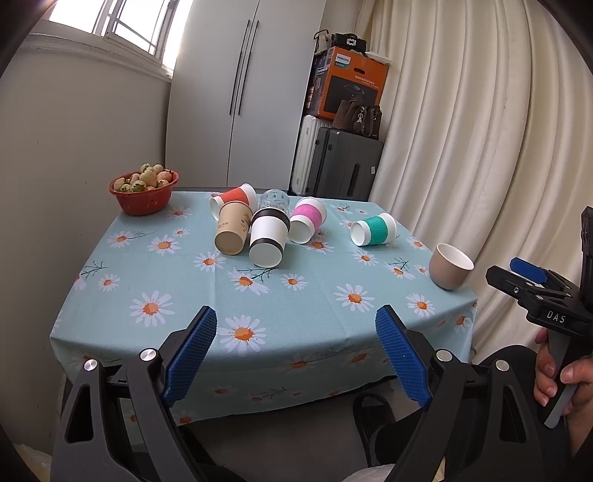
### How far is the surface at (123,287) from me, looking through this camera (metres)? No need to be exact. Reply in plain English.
From where the picture was taken, the surface at (123,287) is about 0.27 metres away.

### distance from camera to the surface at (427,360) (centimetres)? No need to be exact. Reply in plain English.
The surface at (427,360) sits 7 centimetres from the camera.

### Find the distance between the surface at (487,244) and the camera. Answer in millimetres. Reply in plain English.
The estimated depth of the surface at (487,244) from the camera is 714 millimetres.

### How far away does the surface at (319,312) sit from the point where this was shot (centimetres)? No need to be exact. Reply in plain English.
The surface at (319,312) lies at roughly 32 centimetres from the camera.

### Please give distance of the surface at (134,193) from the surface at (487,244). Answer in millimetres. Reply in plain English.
The distance separating the surface at (134,193) and the surface at (487,244) is roughly 1187 millimetres.

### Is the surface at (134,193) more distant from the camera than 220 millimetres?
yes

